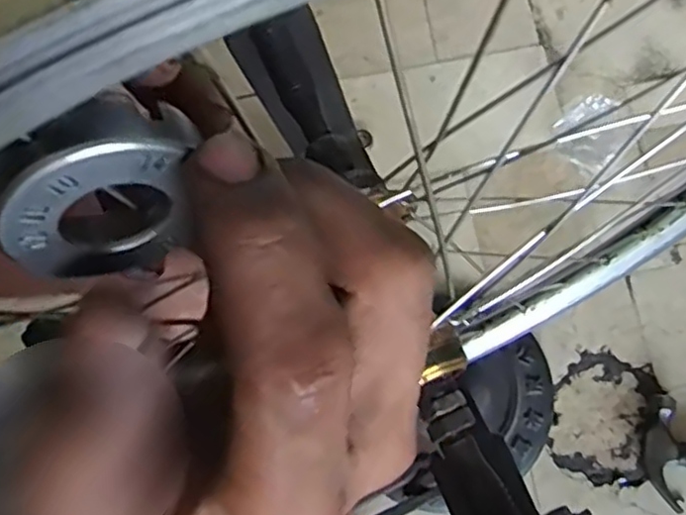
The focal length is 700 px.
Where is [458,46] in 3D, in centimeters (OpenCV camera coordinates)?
(14.9, -27.0, 87.8)

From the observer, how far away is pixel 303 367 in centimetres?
12.3

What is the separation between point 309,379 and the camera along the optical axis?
12.3 cm

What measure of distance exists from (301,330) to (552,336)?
656 mm

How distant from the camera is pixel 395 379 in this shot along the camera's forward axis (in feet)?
0.510

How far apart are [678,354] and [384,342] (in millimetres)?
656

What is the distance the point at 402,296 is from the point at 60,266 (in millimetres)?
66

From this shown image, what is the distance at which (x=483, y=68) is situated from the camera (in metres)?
0.853

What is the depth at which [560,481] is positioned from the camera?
687 mm

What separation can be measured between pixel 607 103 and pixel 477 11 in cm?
22.3

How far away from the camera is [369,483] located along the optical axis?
164 mm

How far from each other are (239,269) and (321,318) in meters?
0.016

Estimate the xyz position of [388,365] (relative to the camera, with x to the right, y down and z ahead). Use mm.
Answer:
(10, 24, 154)

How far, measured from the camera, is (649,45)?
32.25 inches

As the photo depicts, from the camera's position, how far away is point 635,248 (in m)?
0.395

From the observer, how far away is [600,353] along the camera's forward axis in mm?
720

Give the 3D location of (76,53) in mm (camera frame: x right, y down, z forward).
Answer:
(-34, -27, 98)
